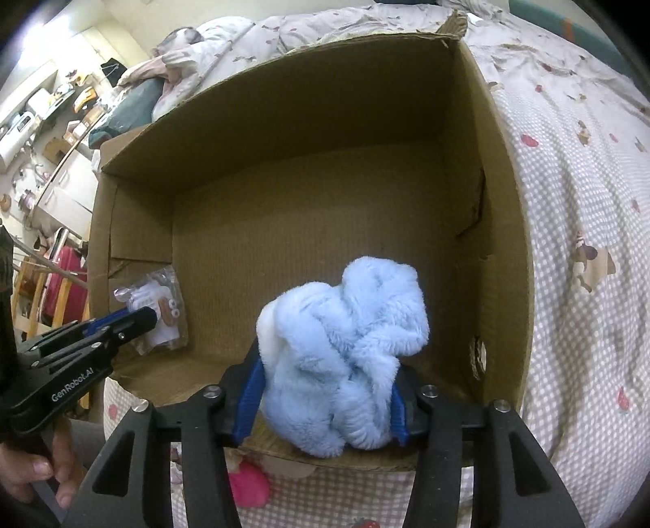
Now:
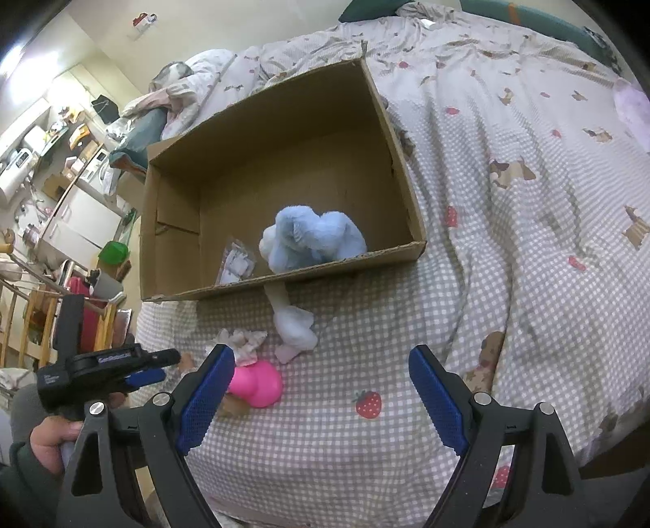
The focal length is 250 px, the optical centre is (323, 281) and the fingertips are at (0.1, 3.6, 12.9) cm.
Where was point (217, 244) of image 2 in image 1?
[190, 291]
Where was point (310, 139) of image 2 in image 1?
[338, 147]
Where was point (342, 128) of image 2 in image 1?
[390, 139]
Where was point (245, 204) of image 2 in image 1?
[232, 236]
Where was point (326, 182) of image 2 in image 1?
[354, 228]
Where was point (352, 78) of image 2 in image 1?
[430, 63]
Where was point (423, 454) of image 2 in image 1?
out of view
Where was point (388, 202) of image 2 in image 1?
[446, 281]
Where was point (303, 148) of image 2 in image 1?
[325, 159]
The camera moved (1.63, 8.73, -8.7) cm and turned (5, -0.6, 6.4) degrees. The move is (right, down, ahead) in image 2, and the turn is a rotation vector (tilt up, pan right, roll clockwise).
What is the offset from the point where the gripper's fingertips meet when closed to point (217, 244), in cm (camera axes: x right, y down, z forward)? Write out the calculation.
Same point in image 1: (190, 291)
Lens distortion: large, but it mostly cancels out here
With the camera's turn undone = (190, 291) rotated by (-5, 0.6, -6.4) degrees = (195, 328)
Parallax in y = 328 - 244 = 84 px
Pixels from centre = 328 - 281 = 47 px
Depth = (focal length · move down - pixels from centre · move ahead) / parallax = (250 · 8.73 - 47 · (-8.7)) / 84 = (2182.5 - (-408.9)) / 84 = 2591.4 / 84 = 30.9 cm
Right of the camera ≈ -14.1 cm
Down from the camera ≈ -4.9 cm
From the fingertips = (right, down, depth) - fingertips = (-14.1, -4.9, 30.9) - (0.1, 3.6, 12.9) = (-14.2, -8.5, 18.0) cm
Between the fingers? no
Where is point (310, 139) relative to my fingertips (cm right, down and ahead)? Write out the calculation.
Same point in image 1: (338, 147)
Lens distortion: too large to triangulate
Estimated depth ≈ 27.5 cm
Right of the camera ≈ -1.6 cm
Down from the camera ≈ -17.7 cm
From the fingertips = (right, down, depth) - fingertips = (-1.6, -17.7, 27.5) - (0.1, 3.6, 12.9) = (-1.7, -21.3, 14.6) cm
Between the fingers? no
